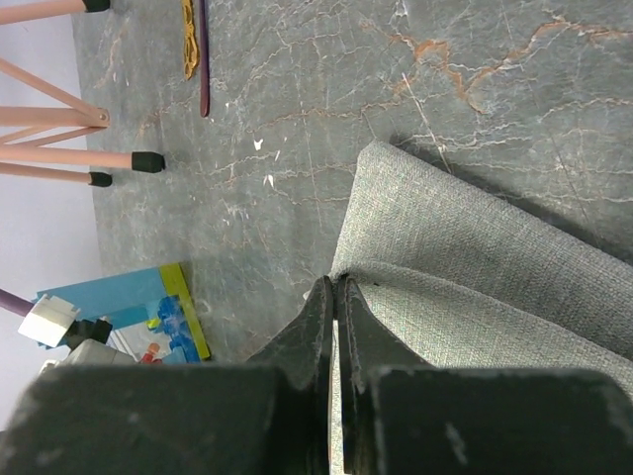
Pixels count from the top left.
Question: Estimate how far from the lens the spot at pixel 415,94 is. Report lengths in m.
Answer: 0.170 m

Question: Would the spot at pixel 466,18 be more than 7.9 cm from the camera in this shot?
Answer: Yes

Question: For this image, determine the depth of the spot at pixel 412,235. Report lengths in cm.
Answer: 16.5 cm

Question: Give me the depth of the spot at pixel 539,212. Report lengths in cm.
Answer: 13.8 cm

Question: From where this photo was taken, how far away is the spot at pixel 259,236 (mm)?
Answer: 289 mm

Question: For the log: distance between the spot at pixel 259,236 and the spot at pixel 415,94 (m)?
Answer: 0.153 m

